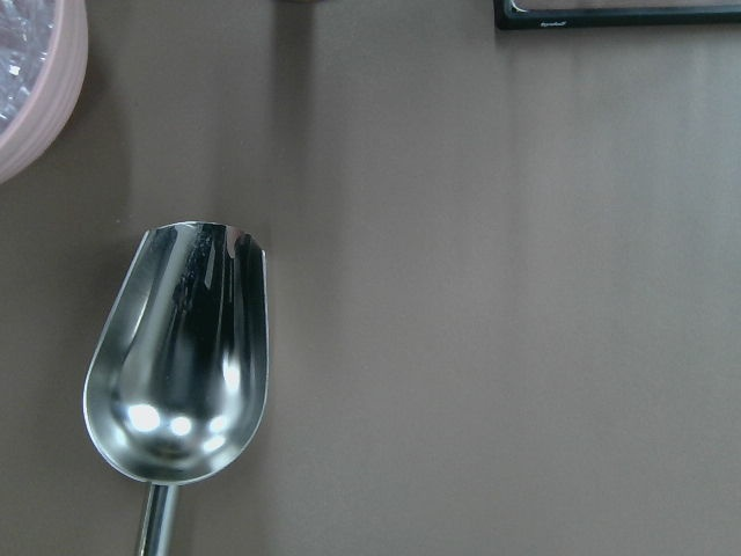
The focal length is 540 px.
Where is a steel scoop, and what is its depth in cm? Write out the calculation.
Position in the image: (180, 360)
Edge pixels: (93, 357), (262, 419)
Span in pixels = √((262 − 93)² + (419 − 357)²) = 180 px
True span ≈ 9.8 cm
Depth = focal length × true span / span in pixels = 540 × 9.8 / 180 = 29.4 cm
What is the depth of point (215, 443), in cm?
29.7
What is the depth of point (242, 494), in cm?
33.4
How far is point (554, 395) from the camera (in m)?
0.346
